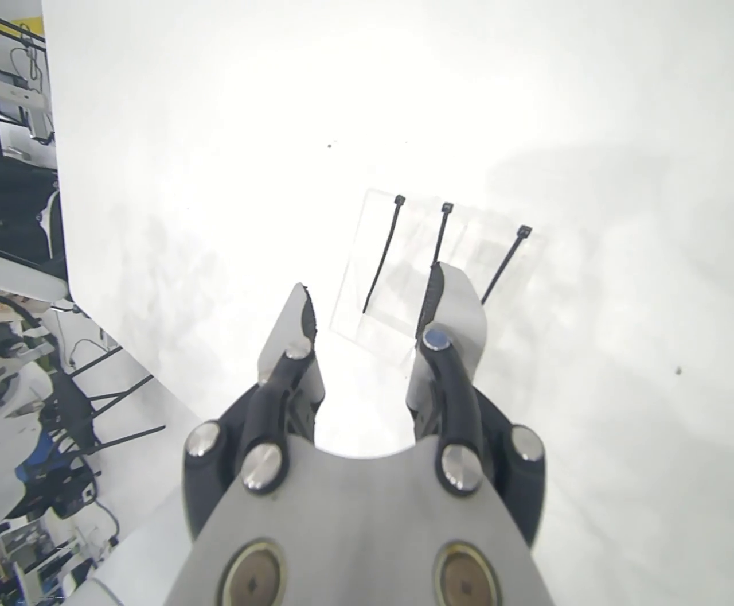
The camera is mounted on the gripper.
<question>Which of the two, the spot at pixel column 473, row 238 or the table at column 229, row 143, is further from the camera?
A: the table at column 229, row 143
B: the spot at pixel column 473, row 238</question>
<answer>A</answer>
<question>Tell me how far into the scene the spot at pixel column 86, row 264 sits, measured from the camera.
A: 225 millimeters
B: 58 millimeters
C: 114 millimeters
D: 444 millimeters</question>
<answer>D</answer>
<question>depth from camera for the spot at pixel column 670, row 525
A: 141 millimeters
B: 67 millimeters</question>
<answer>A</answer>
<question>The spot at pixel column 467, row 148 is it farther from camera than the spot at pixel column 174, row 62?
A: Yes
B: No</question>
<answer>B</answer>
